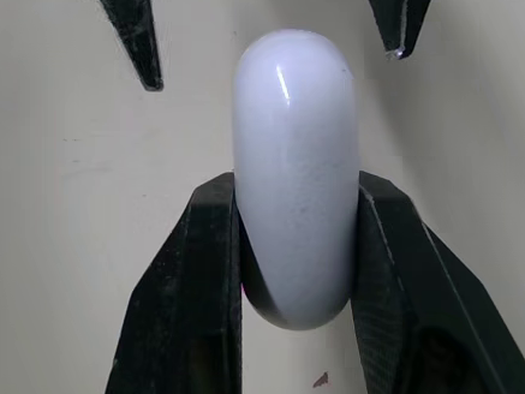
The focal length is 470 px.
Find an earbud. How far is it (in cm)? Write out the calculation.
Location: (294, 127)
Edges: (296, 30), (296, 328)
Size in pixels = 328 - 30 = 298 px
Physical size: about 4.8 cm
Depth = focal length * physical size / size in pixels = 470 * 4.8 / 298 = 7.6 cm
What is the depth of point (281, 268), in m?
0.072
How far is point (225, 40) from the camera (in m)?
0.225
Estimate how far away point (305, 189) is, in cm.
7.0
